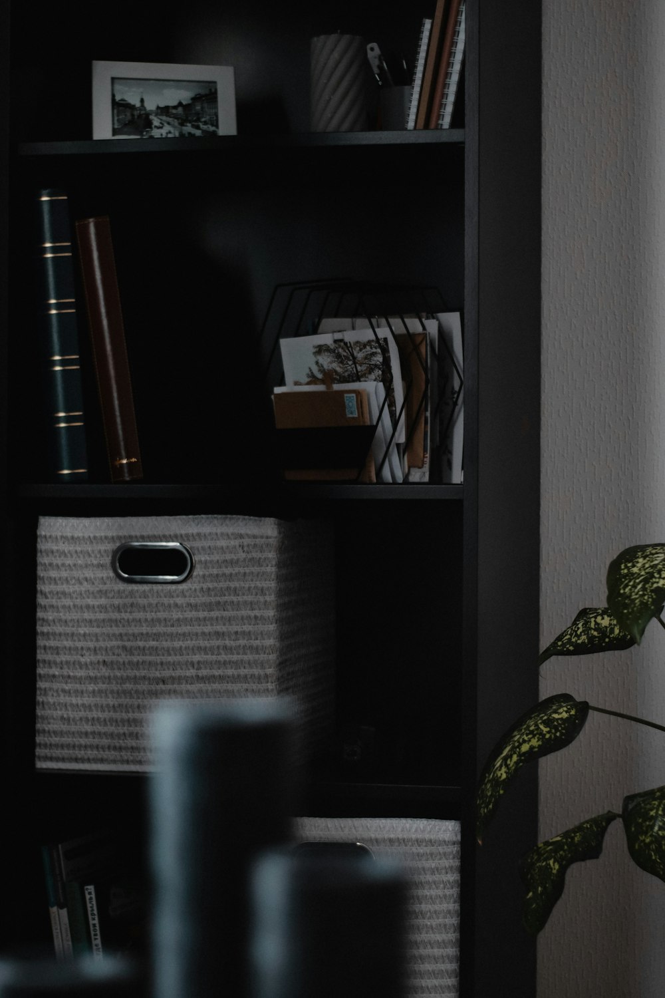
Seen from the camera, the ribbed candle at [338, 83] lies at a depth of 6 feet.
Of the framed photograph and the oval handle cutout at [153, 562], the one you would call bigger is the framed photograph.
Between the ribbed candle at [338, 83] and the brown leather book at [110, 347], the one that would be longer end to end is the brown leather book.
